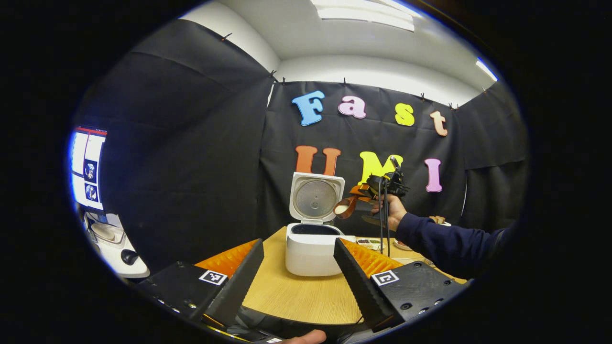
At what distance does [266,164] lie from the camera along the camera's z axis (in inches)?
41.04

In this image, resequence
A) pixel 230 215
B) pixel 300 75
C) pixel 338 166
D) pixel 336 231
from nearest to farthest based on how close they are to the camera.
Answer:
pixel 336 231 → pixel 230 215 → pixel 338 166 → pixel 300 75

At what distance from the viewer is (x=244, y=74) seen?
749 millimetres

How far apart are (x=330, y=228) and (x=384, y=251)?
32.6 cm

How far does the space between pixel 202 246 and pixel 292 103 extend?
130.6 centimetres

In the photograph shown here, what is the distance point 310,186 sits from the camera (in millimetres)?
617

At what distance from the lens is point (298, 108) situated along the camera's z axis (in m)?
1.102

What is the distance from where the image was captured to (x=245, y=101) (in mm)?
841

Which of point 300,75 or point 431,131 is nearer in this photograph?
point 431,131

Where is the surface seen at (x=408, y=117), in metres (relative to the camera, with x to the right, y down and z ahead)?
(0.801, -0.520, 0.919)

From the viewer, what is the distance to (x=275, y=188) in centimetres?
103.6

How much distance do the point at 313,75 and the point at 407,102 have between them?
897 millimetres

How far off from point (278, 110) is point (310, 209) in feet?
2.953

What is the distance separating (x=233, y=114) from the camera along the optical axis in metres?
0.773

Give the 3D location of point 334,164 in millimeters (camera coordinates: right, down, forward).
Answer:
(194, -89, 1021)

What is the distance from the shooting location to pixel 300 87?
1.108m

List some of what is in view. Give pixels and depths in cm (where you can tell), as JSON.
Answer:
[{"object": "wooden bench", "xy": [296, 295]}, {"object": "white rice cooker", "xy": [310, 248], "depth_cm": 37.3}, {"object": "wooden spoon", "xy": [345, 208]}]

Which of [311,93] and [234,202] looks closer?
[234,202]
